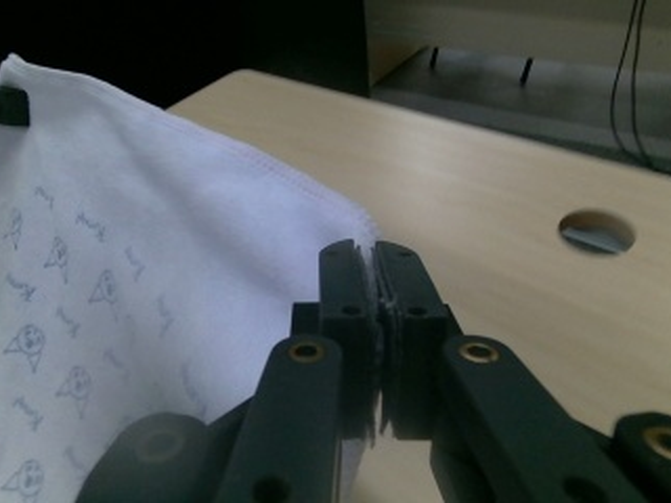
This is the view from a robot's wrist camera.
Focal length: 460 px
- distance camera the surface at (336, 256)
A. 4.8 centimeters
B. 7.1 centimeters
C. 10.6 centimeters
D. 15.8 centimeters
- C
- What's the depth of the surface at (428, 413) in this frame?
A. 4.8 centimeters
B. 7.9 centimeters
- B
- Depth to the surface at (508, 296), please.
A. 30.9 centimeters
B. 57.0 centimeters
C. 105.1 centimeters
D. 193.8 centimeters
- A
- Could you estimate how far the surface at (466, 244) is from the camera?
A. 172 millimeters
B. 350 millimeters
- B
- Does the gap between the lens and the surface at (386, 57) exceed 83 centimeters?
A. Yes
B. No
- A
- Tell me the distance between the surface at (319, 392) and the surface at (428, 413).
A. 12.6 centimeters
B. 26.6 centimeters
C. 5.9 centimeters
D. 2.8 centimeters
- D
